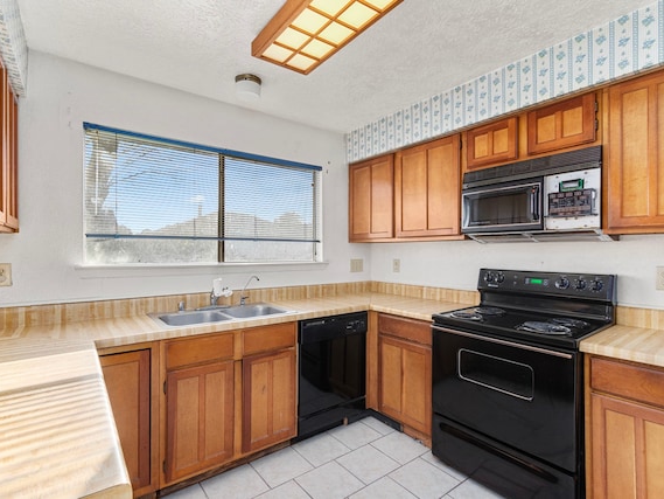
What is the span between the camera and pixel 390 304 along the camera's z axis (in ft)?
9.03

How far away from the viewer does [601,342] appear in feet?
5.40

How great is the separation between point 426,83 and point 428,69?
19 cm

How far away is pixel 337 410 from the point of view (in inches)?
103

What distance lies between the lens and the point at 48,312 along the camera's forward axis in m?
2.02

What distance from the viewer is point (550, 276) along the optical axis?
2259 millimetres

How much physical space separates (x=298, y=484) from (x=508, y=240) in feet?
6.56

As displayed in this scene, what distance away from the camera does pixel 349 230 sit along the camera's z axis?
11.3 ft

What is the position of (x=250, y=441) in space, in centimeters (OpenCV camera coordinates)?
(-49, 116, 219)

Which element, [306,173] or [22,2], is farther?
[306,173]

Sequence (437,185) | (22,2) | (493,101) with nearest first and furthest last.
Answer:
(22,2)
(493,101)
(437,185)

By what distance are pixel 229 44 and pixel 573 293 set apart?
2.37m

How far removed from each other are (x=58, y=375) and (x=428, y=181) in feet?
7.91

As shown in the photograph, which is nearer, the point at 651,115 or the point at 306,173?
the point at 651,115

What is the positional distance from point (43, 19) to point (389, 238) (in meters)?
2.49

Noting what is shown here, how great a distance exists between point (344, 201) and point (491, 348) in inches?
75.8

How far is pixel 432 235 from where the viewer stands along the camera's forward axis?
8.76 feet

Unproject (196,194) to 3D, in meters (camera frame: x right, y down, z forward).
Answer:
(-0.97, -0.40, 2.60)

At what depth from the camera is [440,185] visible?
103 inches

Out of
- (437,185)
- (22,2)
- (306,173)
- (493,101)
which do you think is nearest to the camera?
(22,2)

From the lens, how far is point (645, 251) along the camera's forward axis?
6.39 feet

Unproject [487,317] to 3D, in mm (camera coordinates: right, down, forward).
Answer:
(939, 409, 2195)

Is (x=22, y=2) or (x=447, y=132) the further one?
(x=447, y=132)
